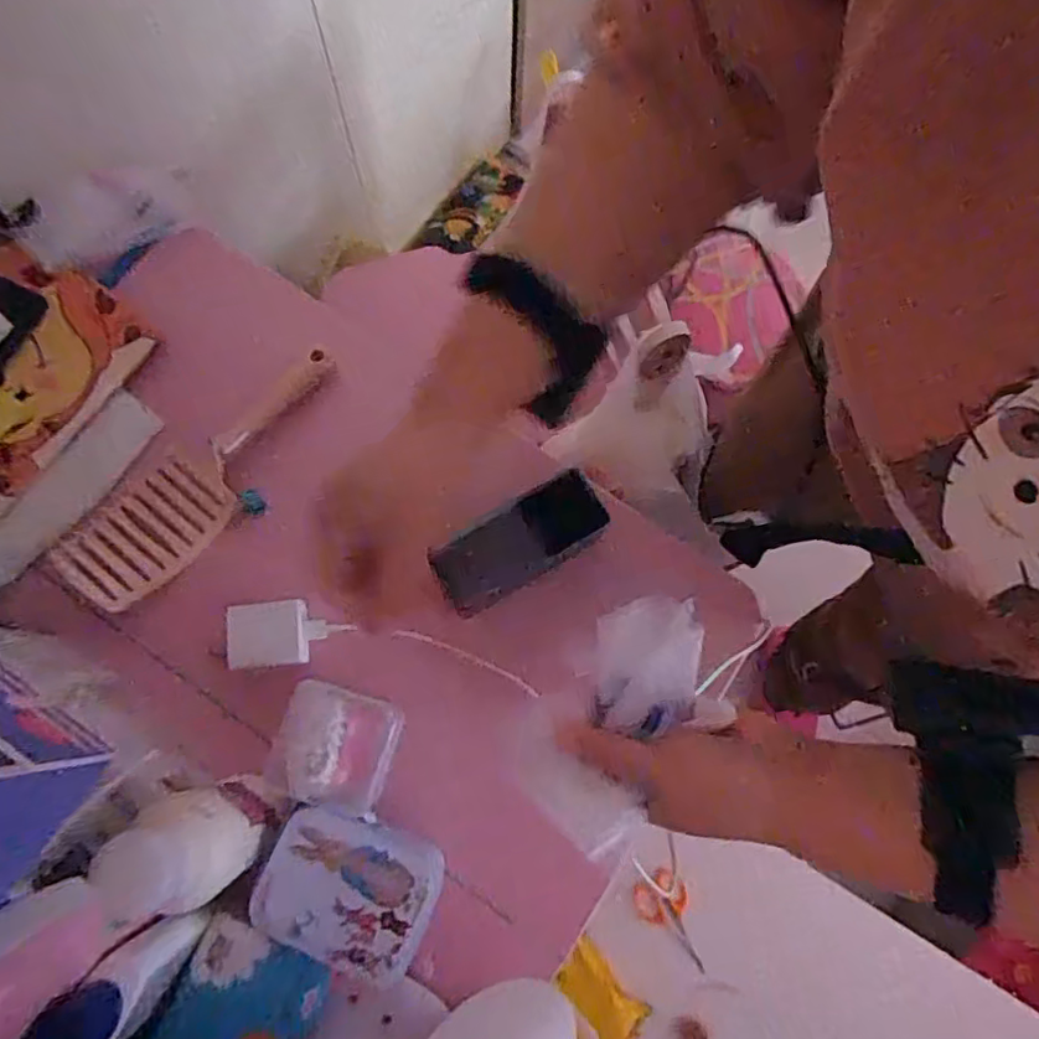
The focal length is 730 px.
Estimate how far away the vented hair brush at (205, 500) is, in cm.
56.4
